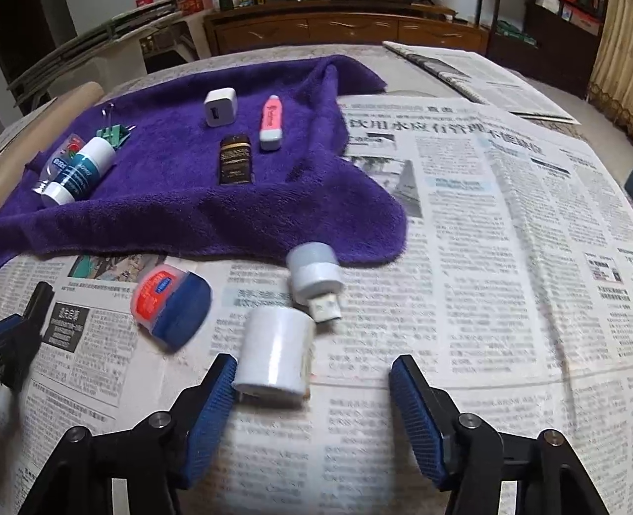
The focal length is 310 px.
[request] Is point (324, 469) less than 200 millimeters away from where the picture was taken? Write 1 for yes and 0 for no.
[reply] 1
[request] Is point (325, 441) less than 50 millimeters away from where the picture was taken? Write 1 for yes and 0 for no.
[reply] 0
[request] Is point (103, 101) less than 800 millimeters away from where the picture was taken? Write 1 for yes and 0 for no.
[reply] 1
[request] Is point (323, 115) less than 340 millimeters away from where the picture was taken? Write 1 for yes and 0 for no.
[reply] 1
